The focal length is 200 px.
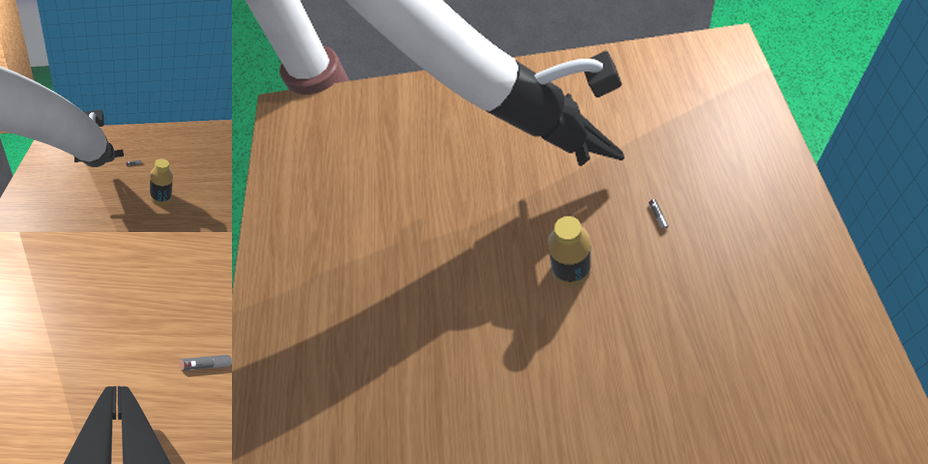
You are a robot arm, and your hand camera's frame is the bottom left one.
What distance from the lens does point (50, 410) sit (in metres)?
0.16

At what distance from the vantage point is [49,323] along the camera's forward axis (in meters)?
0.19

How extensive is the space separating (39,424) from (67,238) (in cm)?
19.8

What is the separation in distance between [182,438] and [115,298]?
5.50 inches

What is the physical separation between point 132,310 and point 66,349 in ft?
0.24

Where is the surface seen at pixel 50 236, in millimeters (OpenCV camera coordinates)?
(-74, -126, 225)

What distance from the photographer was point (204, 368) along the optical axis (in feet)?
0.57

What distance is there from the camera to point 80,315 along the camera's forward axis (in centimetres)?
19.1

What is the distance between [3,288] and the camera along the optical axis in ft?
0.64

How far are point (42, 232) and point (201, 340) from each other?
0.21 meters

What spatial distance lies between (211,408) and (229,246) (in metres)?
0.20

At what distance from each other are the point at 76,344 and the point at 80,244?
0.12 metres

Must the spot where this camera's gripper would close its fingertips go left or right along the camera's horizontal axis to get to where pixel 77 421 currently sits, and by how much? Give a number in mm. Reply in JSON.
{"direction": "left", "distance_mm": 31}

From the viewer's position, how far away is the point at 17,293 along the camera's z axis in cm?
19.5

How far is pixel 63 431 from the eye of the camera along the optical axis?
0.503ft

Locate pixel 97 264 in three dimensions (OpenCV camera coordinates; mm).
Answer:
(-20, -90, 214)

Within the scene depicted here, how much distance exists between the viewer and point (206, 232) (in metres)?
0.24

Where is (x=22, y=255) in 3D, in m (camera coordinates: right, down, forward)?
(-0.100, -0.099, 0.212)

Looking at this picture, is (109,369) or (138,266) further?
(138,266)

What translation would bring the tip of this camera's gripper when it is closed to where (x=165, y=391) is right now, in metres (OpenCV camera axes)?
(0.042, 0.010, 0.039)

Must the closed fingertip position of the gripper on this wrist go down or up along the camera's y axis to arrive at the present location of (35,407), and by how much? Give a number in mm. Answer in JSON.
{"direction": "down", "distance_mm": 21}

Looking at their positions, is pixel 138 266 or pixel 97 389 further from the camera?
pixel 138 266

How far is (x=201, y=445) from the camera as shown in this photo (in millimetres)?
156

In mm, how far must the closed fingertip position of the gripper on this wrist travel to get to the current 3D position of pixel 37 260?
168
